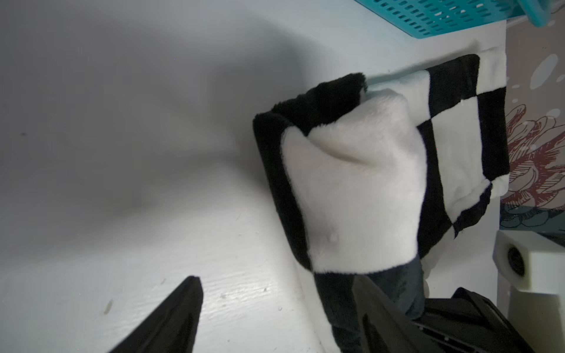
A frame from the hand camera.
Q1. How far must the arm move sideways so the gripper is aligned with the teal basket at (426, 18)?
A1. Right: 16.3cm.

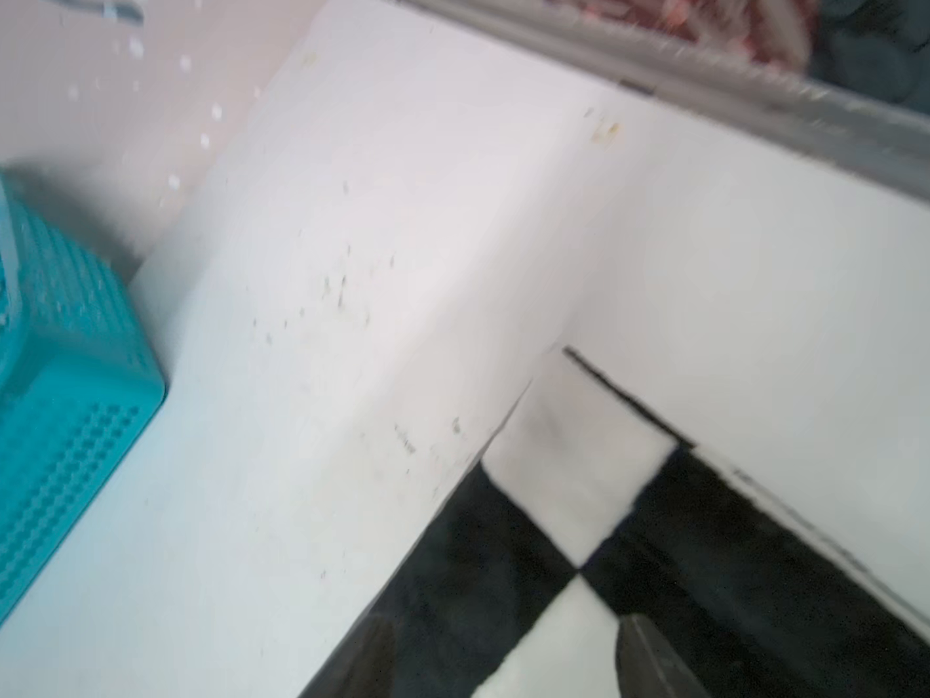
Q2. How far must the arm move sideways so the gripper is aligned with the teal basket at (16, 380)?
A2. Left: 29.4cm.

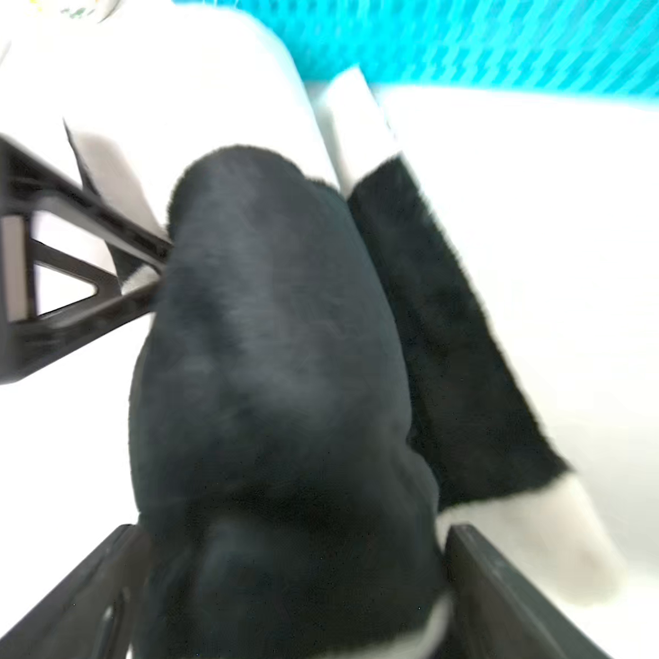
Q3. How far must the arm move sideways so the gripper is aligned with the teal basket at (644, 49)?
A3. Right: 15.8cm.

